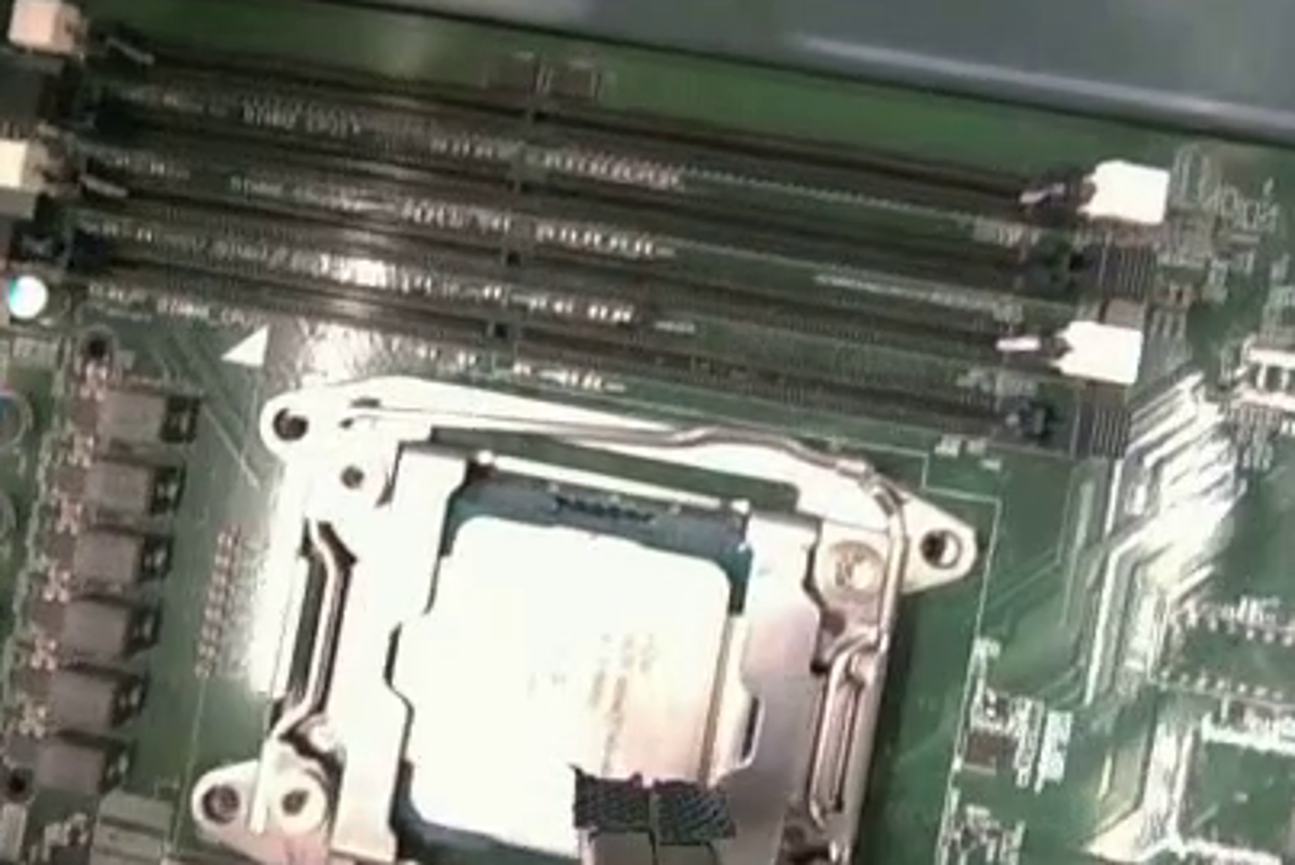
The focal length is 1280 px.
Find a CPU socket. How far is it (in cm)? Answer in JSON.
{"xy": [544, 590], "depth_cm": 17.6}
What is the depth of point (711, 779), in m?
0.173
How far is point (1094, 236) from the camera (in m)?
0.165
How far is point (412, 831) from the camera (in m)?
0.181
